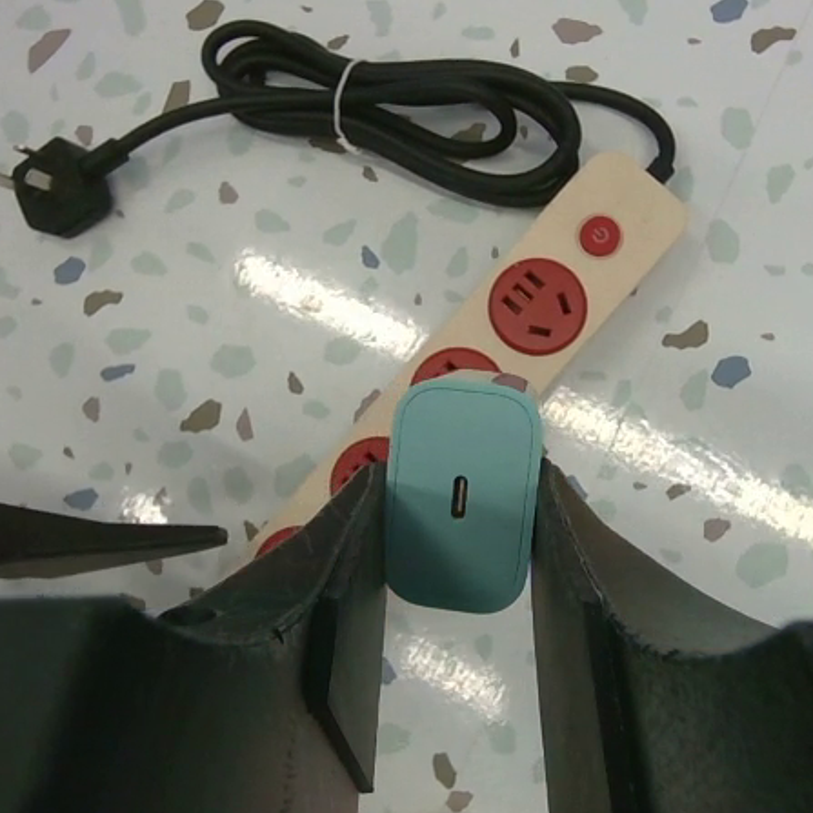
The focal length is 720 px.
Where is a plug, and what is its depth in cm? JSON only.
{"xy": [64, 195], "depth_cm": 30.4}
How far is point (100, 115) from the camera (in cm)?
33.2
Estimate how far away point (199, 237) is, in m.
0.320
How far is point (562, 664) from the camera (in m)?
0.088
